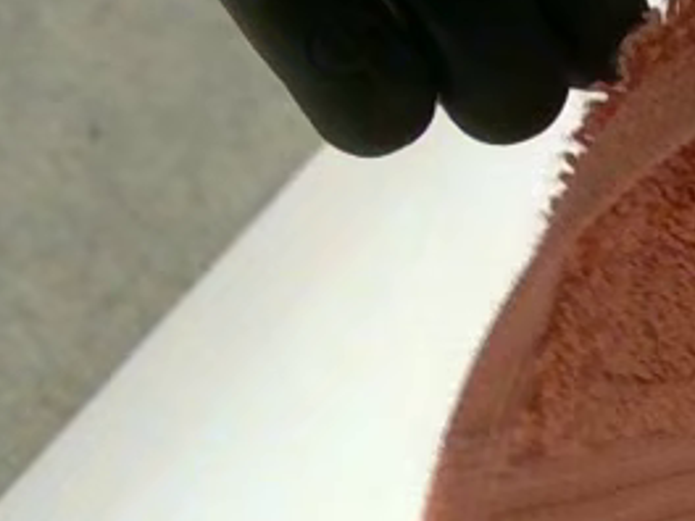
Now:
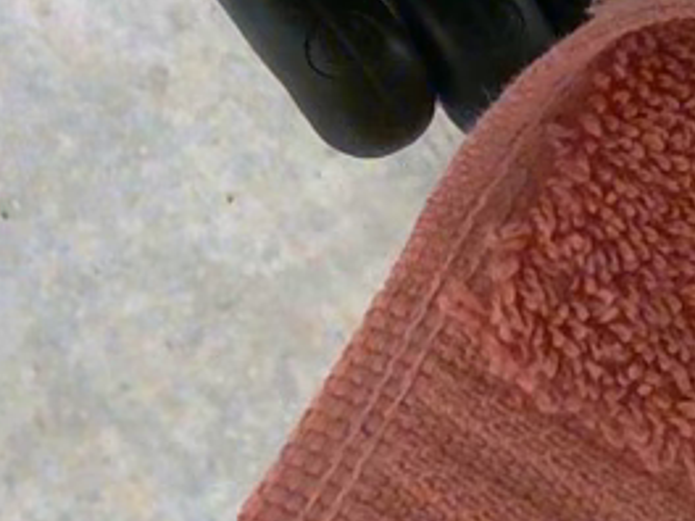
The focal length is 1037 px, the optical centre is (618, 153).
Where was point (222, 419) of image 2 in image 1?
out of view
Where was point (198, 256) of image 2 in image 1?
out of view
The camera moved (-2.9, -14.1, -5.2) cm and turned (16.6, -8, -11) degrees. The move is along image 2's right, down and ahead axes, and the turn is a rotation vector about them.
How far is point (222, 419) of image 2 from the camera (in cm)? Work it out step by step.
Match in image 1: out of view, so can't triangulate
Depth by eye ≈ 63.0 cm
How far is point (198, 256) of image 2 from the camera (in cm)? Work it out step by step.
Match in image 1: out of view, so can't triangulate
Depth by eye ≈ 63.0 cm
